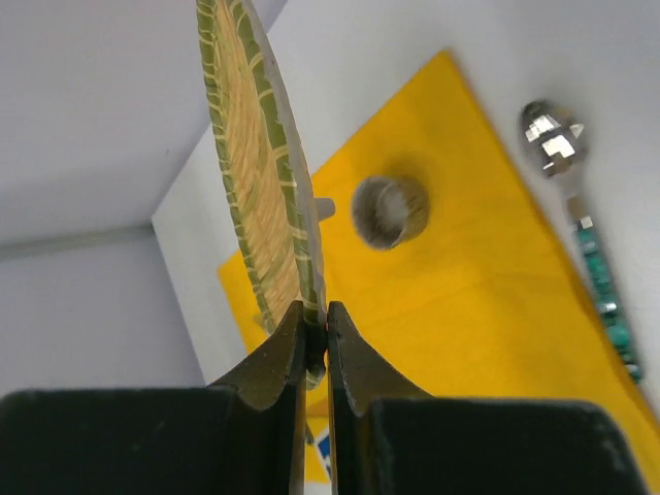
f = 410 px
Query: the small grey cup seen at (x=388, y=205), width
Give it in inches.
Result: 3.0 inches.
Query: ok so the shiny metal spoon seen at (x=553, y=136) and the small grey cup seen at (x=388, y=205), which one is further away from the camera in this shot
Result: The small grey cup.
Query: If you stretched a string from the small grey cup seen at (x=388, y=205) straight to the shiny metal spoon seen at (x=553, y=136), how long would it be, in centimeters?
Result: 16.5 centimeters.
